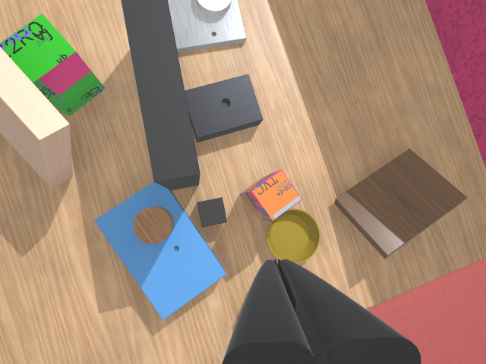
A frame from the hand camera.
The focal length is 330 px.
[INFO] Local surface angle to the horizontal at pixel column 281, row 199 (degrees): 0°
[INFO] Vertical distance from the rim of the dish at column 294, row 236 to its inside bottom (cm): 1.5cm
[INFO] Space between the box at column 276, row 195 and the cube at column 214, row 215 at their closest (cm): 2.1cm
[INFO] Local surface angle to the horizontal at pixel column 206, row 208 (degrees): 0°
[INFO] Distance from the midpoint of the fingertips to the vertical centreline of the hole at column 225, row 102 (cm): 13.6cm
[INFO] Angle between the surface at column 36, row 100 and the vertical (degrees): 67°
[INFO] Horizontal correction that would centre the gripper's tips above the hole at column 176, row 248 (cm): 5.4cm
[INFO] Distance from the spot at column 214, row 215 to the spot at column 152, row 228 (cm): 6.5cm
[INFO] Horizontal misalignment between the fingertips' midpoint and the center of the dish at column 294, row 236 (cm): 7.3cm
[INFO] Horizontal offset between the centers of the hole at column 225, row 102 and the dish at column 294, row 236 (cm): 16.0cm
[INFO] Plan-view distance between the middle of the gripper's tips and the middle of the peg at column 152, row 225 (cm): 7.2cm
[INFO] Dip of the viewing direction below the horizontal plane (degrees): 81°
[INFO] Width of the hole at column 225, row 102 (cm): 1.0cm
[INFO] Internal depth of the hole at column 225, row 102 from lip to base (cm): 0.5cm
